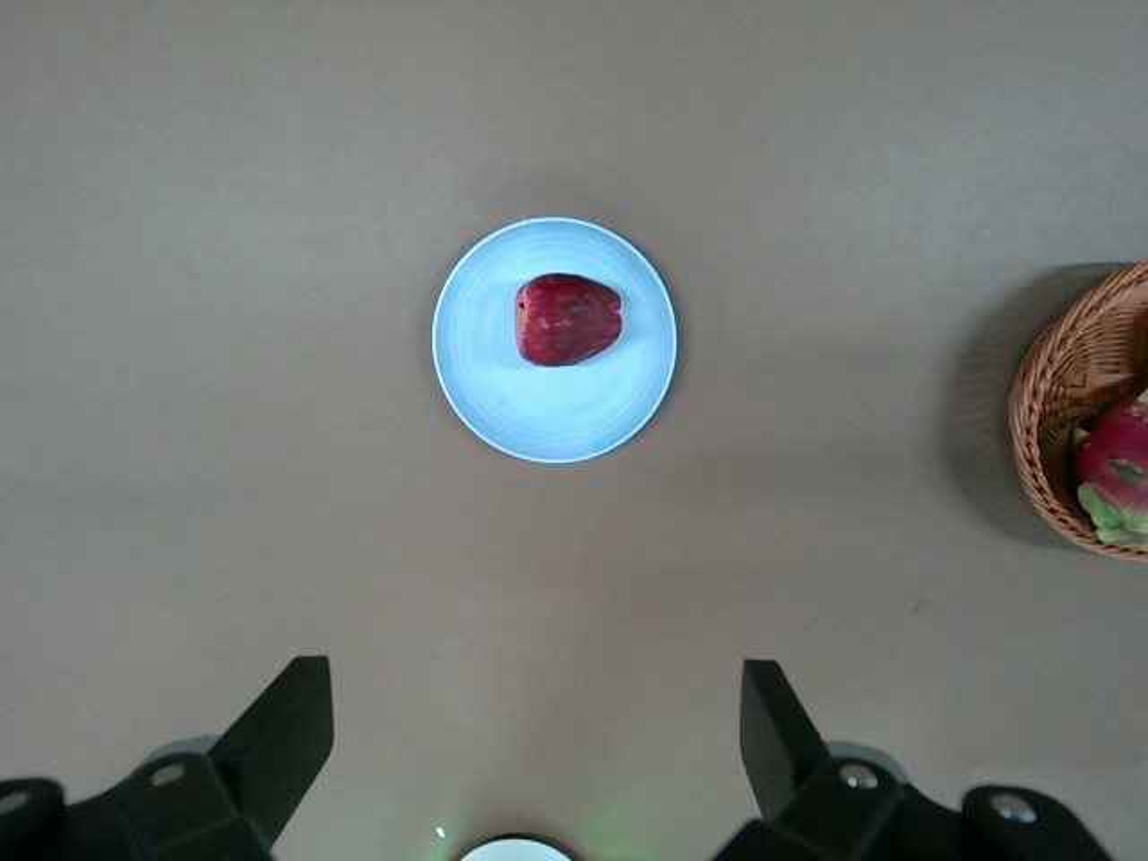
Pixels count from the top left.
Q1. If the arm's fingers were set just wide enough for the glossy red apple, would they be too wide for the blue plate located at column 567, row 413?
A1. no

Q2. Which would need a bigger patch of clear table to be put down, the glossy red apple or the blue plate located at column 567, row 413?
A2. the blue plate

